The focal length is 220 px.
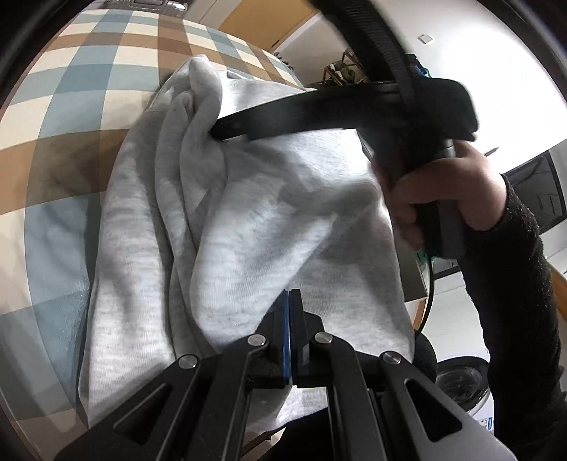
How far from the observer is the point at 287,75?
449 millimetres

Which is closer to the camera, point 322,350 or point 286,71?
point 322,350

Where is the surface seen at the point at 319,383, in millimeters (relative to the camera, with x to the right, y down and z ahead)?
(12, 52, 68)

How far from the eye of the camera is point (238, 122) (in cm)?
12.5

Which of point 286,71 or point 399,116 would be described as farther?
point 286,71

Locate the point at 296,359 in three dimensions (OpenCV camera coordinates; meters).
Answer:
(0.004, 0.045, 0.075)

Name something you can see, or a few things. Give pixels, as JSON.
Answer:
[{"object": "washing machine", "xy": [460, 383]}, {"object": "light grey sweatshirt", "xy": [247, 219]}, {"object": "plaid bed cover", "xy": [71, 106]}]

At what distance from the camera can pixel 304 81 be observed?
1415mm

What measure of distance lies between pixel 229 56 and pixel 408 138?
38.4 cm

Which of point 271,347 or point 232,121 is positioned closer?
point 271,347

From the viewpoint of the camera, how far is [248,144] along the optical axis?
5.65 inches

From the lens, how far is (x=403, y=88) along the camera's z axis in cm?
7.8

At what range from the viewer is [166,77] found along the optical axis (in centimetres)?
17.6

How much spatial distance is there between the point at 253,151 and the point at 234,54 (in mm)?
356

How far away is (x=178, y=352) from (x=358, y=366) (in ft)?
0.29

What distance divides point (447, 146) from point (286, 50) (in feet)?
6.65

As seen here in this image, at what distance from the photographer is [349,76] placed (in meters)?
1.08

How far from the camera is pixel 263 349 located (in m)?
0.08
